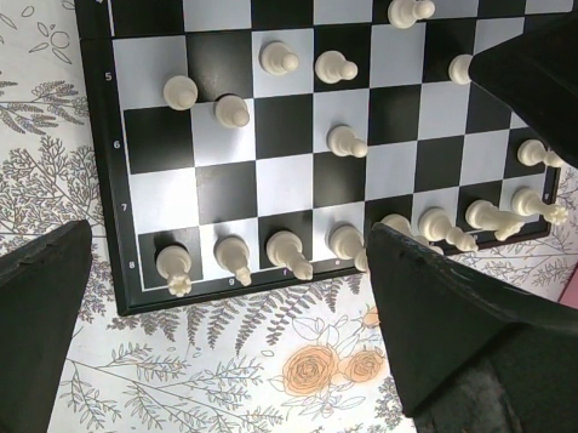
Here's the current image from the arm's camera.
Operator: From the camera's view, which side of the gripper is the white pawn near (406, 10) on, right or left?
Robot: right
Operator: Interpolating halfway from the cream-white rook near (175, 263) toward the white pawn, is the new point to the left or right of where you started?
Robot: right
